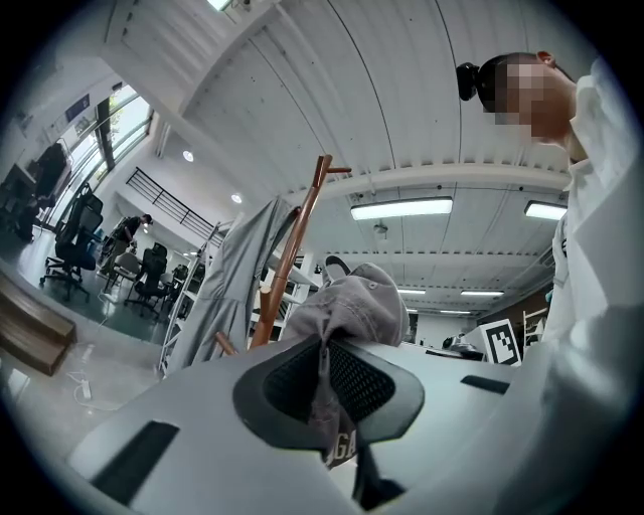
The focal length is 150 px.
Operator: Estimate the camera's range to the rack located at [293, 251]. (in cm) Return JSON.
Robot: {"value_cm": 35.2}
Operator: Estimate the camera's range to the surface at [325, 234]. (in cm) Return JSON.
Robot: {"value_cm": 317.1}
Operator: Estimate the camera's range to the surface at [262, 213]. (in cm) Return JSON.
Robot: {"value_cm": 38.5}
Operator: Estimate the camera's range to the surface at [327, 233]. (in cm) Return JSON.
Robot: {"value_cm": 312.8}
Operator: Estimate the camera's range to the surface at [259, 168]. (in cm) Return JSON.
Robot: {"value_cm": 197.7}
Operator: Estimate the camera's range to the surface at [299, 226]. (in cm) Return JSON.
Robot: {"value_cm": 37.8}
